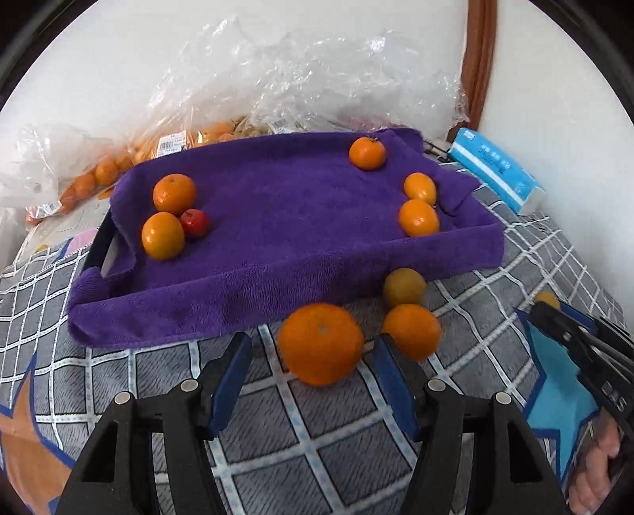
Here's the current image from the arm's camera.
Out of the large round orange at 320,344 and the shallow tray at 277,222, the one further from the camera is the shallow tray.
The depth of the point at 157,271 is 14.9cm.
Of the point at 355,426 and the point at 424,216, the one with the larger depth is the point at 424,216.
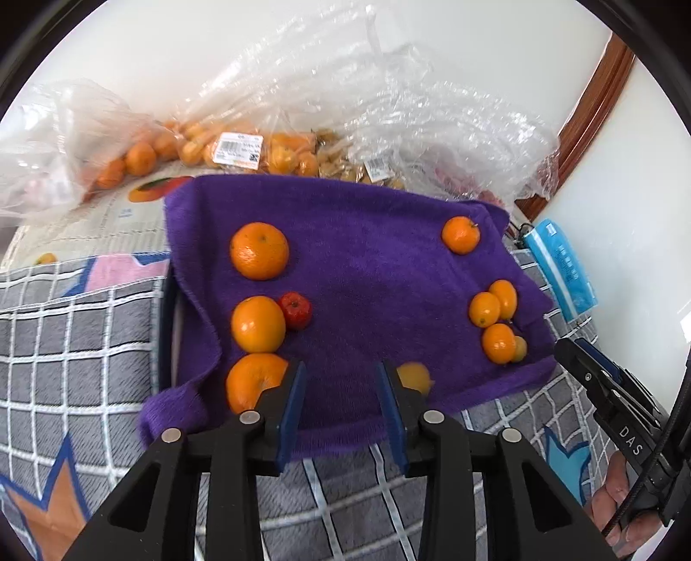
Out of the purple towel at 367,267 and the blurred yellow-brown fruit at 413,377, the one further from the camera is the purple towel.
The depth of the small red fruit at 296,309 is 16.3cm.
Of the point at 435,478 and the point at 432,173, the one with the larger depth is the point at 432,173.
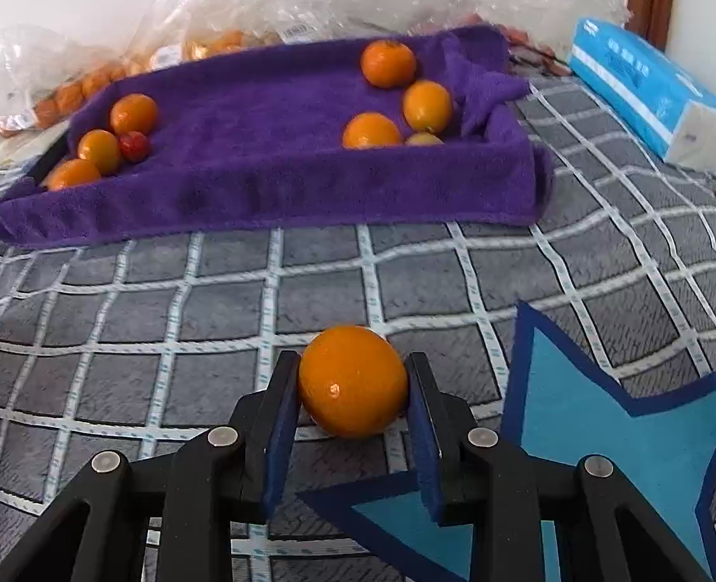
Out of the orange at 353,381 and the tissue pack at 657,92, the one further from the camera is the tissue pack.
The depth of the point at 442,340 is 14.3cm.
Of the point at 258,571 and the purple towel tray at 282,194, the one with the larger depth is the purple towel tray at 282,194.
